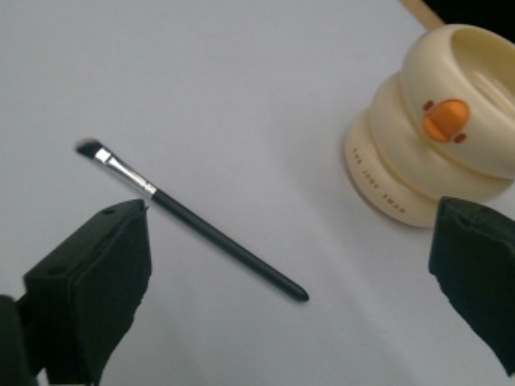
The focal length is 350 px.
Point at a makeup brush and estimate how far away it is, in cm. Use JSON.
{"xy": [90, 148], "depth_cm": 20.1}
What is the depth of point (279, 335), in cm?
18.5
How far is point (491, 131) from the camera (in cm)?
16.9
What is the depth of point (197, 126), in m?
0.235
